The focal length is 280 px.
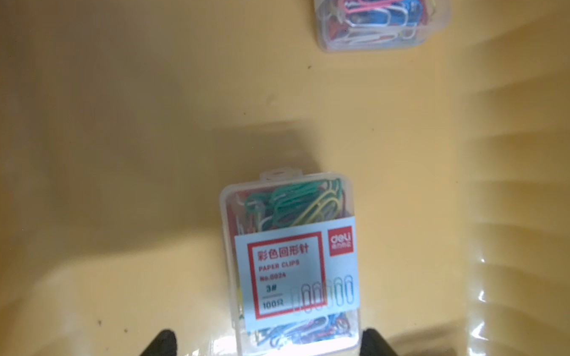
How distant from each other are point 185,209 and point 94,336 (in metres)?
0.065

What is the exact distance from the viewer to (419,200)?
15.4cm

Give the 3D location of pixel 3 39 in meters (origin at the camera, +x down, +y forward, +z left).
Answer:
(-0.049, 0.101, 0.107)

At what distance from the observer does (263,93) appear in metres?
0.128

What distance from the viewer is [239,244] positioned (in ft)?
0.327

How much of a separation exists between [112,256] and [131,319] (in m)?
0.028

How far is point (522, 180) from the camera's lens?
146 mm

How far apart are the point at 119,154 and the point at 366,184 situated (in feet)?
0.375

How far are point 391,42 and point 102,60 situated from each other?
125 mm

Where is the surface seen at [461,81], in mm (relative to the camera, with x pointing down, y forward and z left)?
(-46, 153, -90)

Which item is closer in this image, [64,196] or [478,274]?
[64,196]

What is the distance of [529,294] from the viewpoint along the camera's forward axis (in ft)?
0.505

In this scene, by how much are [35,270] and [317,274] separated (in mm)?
115

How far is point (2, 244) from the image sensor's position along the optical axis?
0.103 m

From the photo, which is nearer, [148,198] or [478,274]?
[148,198]

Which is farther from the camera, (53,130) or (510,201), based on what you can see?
(510,201)

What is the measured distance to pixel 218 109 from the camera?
0.123 m

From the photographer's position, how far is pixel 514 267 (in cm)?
15.7

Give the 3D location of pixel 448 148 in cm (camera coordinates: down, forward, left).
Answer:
(-1.4, 15.5, -8.5)

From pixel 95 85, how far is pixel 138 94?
17 millimetres

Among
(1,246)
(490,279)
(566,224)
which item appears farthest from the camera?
(490,279)

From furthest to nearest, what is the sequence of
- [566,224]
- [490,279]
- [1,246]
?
[490,279] → [566,224] → [1,246]

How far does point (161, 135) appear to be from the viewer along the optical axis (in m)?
0.119
